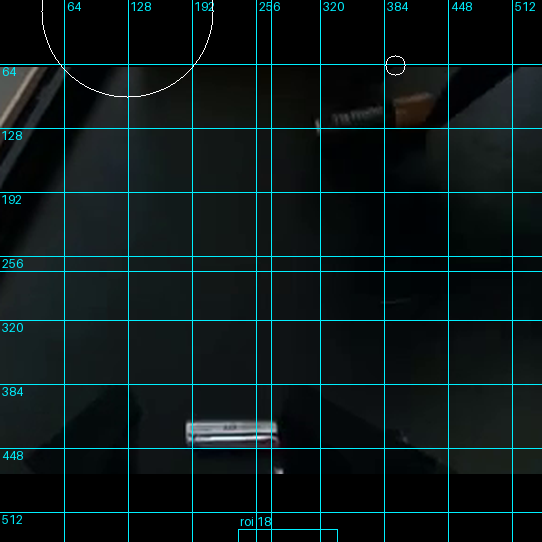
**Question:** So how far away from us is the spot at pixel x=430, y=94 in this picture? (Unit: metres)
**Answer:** About 0.300 metres.

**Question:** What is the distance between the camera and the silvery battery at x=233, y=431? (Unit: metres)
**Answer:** About 0.205 metres.

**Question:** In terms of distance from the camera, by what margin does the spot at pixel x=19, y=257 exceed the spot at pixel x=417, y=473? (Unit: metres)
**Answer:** About 0.183 metres.

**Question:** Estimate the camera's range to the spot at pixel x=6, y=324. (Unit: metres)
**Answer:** About 0.239 metres.

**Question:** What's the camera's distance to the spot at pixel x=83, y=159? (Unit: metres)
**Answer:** About 0.289 metres.

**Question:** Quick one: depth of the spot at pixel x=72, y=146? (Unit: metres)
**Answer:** About 0.294 metres.

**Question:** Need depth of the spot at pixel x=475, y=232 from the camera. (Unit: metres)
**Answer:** About 0.256 metres.

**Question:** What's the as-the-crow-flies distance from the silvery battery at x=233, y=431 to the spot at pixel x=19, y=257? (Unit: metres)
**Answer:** About 0.128 metres.

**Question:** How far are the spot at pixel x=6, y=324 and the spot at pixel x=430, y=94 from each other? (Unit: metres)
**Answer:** About 0.215 metres.

